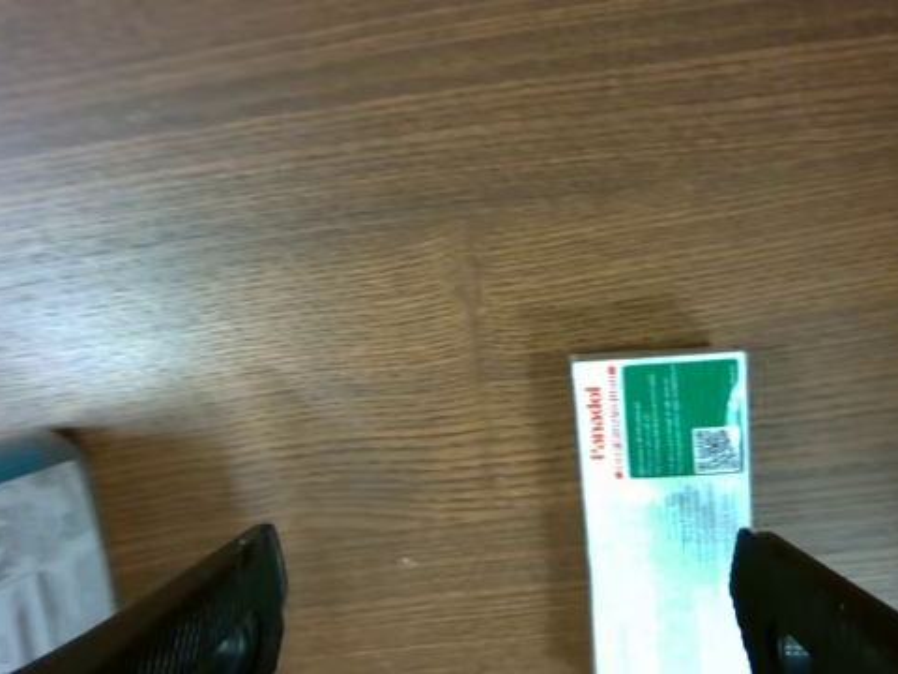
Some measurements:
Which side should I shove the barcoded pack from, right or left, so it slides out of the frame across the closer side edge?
Right
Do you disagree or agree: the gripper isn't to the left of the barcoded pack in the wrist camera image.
Agree
